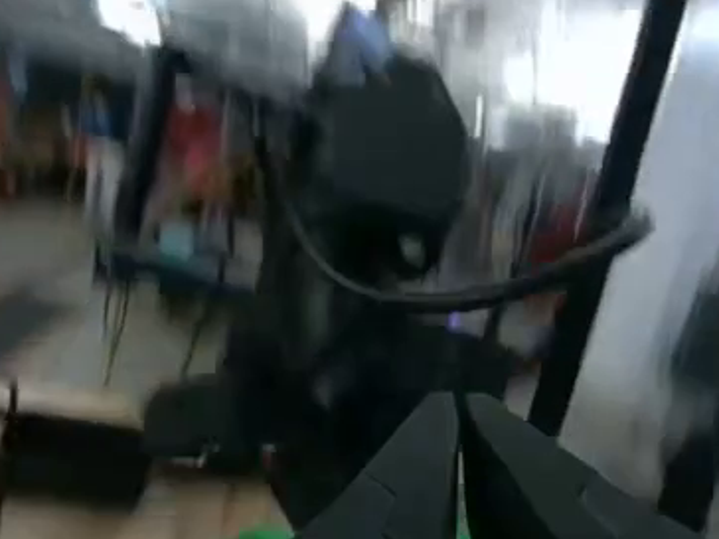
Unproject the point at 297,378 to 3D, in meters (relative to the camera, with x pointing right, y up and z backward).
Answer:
(-0.025, -0.045, -0.263)

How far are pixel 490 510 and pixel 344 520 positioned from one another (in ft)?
0.086

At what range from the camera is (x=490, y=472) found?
8.0cm

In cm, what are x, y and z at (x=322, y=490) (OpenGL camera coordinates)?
(-1.5, -9.2, -26.3)

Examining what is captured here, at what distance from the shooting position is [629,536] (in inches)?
2.25

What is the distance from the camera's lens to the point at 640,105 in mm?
636

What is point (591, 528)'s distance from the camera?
0.194 ft

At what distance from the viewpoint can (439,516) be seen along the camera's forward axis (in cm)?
6.3

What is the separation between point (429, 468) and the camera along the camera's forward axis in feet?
0.242

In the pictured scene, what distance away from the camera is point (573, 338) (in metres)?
0.751

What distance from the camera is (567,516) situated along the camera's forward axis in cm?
6.2

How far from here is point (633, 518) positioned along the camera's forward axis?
6.1 centimetres

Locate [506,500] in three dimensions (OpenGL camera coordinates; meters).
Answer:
(0.018, -0.028, -0.074)
